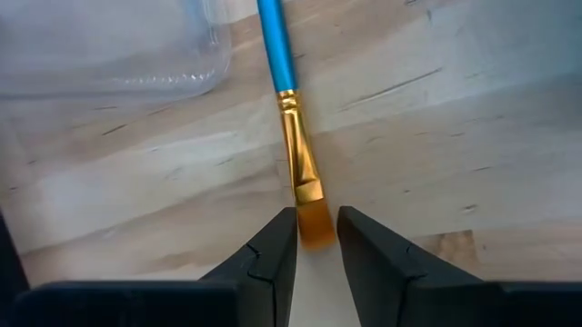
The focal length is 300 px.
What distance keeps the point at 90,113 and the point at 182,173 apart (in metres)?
0.050

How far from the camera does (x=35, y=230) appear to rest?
0.147 m

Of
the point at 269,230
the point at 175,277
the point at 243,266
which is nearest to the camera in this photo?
the point at 243,266

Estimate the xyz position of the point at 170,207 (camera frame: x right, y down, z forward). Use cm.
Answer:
(-5.2, 1.7, 12.4)

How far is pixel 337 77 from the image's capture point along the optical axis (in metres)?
0.098

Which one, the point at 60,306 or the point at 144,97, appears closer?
the point at 60,306

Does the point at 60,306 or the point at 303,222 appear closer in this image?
the point at 60,306

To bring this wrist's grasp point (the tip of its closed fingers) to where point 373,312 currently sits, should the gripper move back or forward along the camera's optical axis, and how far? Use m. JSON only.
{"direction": "back", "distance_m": 0.033}

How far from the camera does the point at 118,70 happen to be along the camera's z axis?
0.387ft

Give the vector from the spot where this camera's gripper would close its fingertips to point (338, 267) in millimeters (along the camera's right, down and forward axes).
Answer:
(7, 19, 1)

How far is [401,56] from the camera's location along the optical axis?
9.2 cm

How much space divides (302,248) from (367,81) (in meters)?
0.065

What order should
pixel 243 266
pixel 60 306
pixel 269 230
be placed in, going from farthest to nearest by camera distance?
pixel 269 230
pixel 243 266
pixel 60 306

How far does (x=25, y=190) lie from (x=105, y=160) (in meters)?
0.054

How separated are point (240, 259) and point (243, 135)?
2.16 inches

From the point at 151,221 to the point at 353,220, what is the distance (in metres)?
0.088

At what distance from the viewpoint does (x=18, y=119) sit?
136 mm

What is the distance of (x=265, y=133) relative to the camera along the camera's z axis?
0.354 feet

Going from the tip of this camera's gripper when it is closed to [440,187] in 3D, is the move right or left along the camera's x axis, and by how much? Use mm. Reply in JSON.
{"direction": "right", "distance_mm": 38}

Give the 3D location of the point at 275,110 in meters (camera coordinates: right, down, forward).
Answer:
(-0.007, -0.020, 0.105)

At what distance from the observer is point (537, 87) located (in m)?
0.085

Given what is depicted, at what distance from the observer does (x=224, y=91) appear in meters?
0.109

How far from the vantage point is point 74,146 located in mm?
131

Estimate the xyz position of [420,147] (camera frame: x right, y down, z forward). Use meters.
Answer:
(0.041, -0.006, 0.096)

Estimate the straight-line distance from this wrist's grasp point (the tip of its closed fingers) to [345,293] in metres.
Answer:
0.031

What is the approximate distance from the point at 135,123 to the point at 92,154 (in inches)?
1.11

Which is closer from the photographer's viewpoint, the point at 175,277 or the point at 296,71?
the point at 296,71
